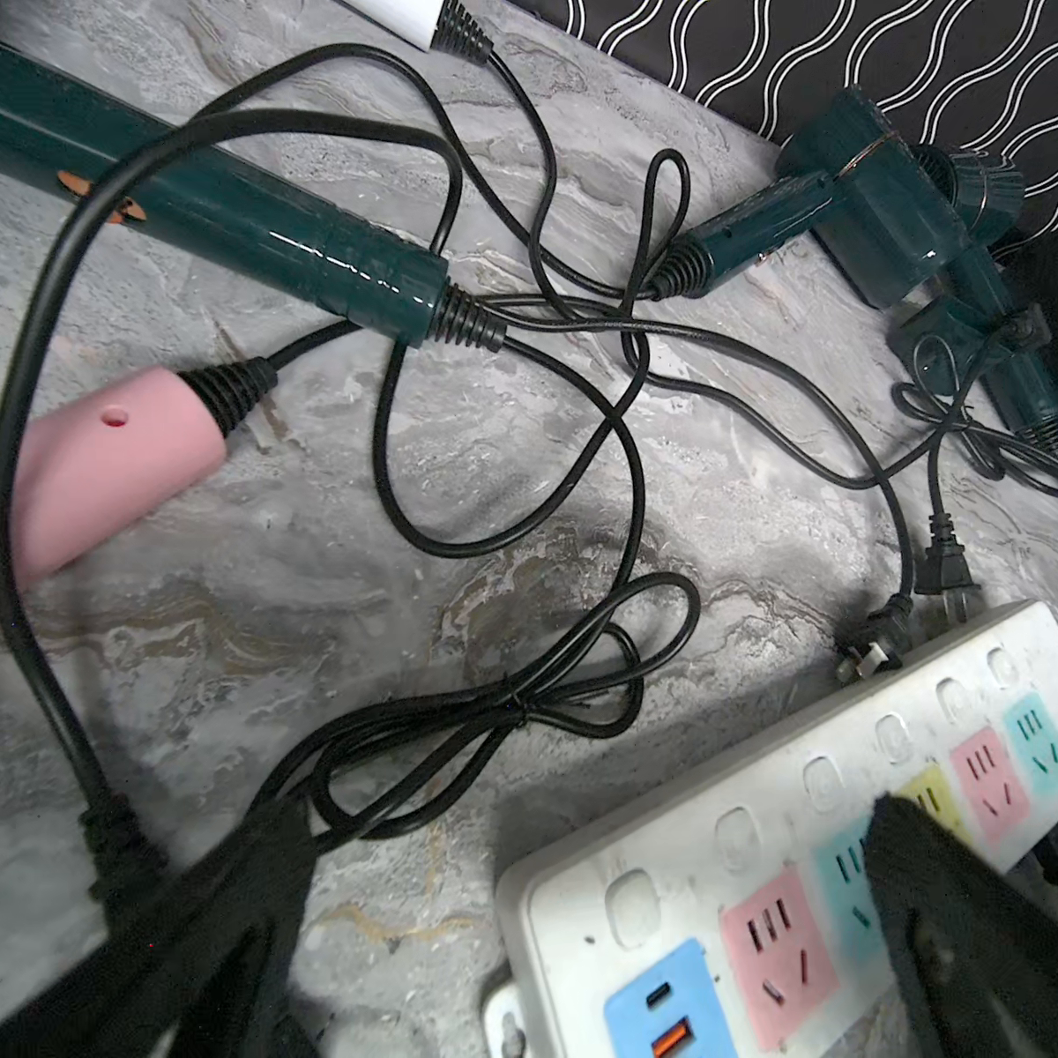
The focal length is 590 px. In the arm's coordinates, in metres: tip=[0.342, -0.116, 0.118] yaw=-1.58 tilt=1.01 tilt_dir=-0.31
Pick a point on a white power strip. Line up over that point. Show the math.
White power strip: at (689, 927)
Where the gripper would land: (441, 831)
Gap right in the picture ≈ 0.067 m
Gap up in the picture ≈ -0.024 m
Picture right, in the arm's axes = (cos(yaw), sin(yaw)) = (cos(-1.58), sin(-1.58)) = (-0.009, -1.000)
Picture up, in the arm's axes = (-sin(yaw), cos(yaw)) = (1.000, -0.009)
Move = gap right * picture right + gap up * picture up = 0.067 * (-0.009, -1.000) + (-0.024) * (1.000, -0.009) = (-0.025, -0.067) m
Goal = tip + move = (0.342, -0.116) + (-0.025, -0.067) = (0.317, -0.183) m
Distance to move = sqrt((-0.025)^2 + (-0.067)^2) = 0.072 m
Lined up before the move (within 0.02 m)? 0.072 >= 0.02, so no
